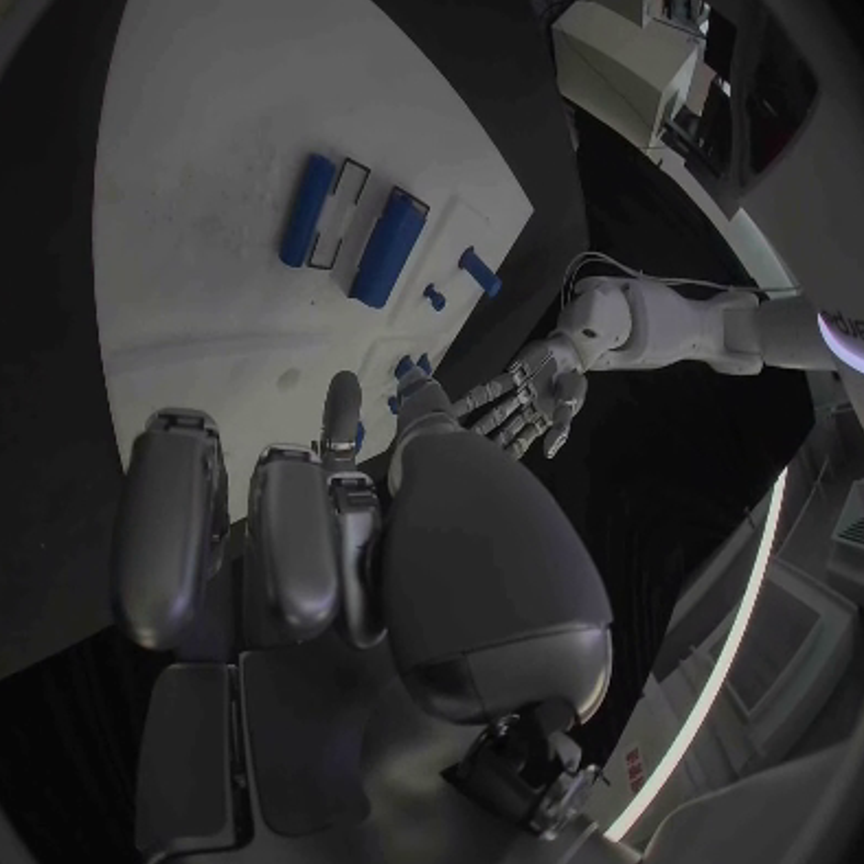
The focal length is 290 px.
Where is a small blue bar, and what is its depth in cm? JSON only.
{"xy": [319, 176], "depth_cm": 12.9}
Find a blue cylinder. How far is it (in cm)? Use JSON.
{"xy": [468, 259], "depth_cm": 26.4}
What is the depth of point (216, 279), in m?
0.143
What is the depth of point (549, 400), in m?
0.361
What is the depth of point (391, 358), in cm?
33.5
